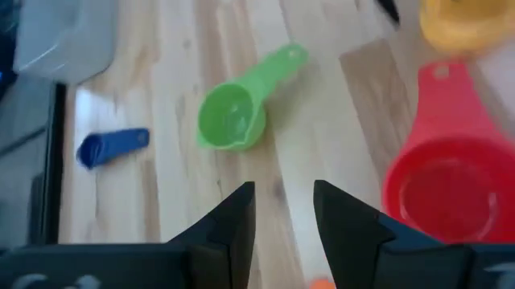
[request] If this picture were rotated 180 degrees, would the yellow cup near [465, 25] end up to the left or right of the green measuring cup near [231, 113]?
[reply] left
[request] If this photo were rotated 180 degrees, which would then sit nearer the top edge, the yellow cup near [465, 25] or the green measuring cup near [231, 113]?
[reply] the green measuring cup
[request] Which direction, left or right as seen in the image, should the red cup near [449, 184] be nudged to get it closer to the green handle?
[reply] left
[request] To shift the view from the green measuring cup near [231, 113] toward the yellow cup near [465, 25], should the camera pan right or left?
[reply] right
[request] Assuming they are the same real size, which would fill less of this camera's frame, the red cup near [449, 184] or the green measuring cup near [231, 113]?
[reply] the green measuring cup
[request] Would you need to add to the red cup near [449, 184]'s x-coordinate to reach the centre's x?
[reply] no
